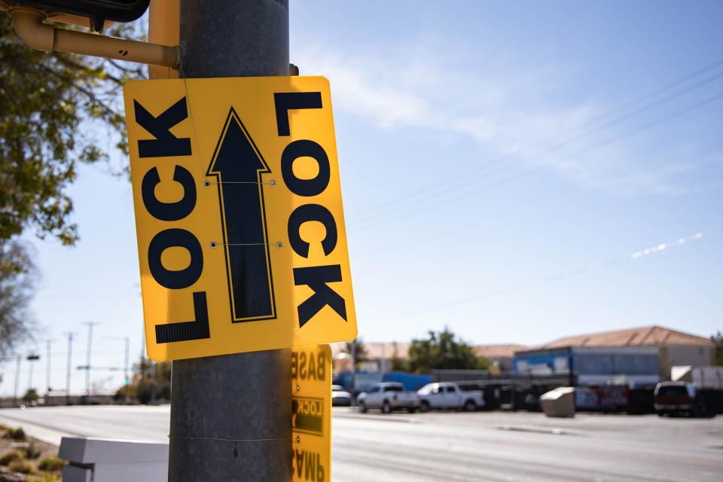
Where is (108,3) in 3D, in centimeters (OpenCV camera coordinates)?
(-78, -73, 230)

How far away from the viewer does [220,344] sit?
2.06 metres

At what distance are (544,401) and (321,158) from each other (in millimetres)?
34887

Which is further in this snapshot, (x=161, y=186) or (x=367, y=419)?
(x=367, y=419)

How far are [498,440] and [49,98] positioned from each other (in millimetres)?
14828

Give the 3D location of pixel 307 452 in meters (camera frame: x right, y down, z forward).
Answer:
(-0.15, 0.58, 2.07)

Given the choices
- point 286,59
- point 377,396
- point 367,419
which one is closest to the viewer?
point 286,59

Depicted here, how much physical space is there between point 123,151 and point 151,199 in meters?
9.84

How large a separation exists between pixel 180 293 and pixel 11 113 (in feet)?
30.8

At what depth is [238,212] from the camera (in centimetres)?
217

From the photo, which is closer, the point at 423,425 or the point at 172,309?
the point at 172,309

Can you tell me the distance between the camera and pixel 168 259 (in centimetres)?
210

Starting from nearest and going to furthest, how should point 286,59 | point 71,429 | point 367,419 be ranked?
1. point 286,59
2. point 71,429
3. point 367,419

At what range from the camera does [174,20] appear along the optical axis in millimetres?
2484

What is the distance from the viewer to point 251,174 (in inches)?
87.0

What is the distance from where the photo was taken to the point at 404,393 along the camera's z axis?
135 feet

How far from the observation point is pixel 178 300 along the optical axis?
2.08m

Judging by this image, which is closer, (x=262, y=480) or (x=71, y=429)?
(x=262, y=480)

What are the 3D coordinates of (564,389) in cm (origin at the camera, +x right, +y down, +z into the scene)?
(949, 695, 3500)

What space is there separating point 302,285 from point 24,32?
110cm

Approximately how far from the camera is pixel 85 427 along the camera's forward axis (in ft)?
85.7

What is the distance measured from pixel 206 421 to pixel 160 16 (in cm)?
138

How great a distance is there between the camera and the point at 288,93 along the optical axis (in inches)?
91.1
